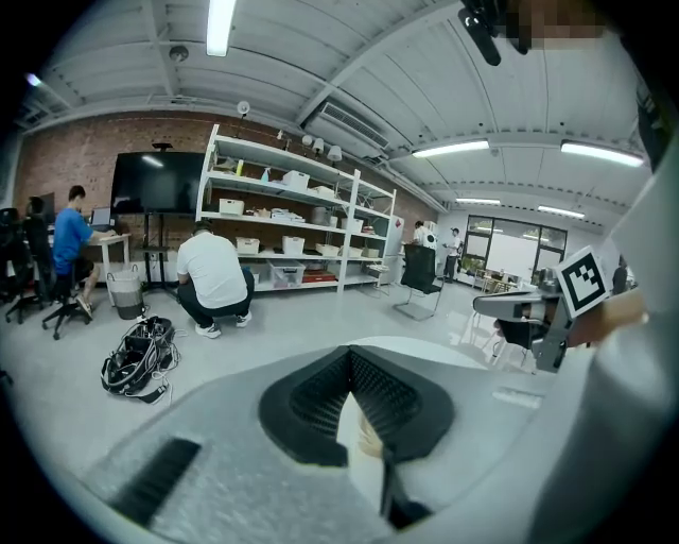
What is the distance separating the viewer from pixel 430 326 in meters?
2.041

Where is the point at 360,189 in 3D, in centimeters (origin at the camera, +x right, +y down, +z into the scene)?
(30.9, -154.7, 297.2)

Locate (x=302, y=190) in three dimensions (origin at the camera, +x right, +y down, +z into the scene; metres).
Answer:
(-0.569, -1.057, 2.032)

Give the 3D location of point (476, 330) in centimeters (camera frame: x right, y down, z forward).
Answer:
(209.4, 100.0, 201.5)

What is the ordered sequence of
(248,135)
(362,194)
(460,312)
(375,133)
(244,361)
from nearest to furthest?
(244,361)
(248,135)
(375,133)
(460,312)
(362,194)

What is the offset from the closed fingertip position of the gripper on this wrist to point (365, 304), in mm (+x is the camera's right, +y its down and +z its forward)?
(326, 528, 2389)

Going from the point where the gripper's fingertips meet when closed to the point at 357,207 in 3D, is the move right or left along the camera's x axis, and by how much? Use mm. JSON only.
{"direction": "right", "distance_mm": 206}

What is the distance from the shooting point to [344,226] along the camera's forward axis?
9.276 ft

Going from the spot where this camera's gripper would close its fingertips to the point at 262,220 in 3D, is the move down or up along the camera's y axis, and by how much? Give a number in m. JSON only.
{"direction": "up", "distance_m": 0.645}

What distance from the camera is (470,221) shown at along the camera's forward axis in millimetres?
5049

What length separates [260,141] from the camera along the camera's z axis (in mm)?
2010

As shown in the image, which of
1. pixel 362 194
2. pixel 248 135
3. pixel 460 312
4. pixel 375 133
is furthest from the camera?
pixel 362 194

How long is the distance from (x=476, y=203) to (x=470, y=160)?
2.942 m

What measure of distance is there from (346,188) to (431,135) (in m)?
1.930

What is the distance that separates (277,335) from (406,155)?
3.856m

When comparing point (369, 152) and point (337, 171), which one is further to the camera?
point (369, 152)

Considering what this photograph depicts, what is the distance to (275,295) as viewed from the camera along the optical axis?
2.210 metres

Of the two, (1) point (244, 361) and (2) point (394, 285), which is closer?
(1) point (244, 361)

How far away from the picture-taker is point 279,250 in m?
2.281

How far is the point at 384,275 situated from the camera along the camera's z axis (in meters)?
3.592

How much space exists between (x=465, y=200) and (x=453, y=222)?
5.609ft

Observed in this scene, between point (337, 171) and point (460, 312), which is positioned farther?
point (460, 312)

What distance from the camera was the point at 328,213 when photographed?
2.412m

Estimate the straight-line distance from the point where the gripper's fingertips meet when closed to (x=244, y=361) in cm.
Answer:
139.4

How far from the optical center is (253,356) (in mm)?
1108

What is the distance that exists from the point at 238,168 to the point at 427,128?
9.803 ft

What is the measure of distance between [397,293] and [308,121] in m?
3.653
